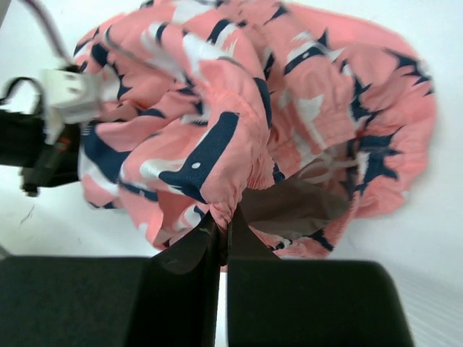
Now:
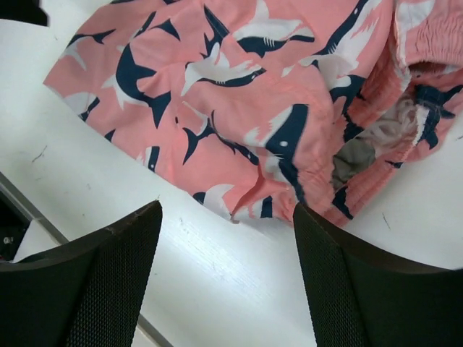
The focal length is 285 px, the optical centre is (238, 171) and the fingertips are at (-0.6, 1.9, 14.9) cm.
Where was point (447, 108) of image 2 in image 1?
[392, 147]
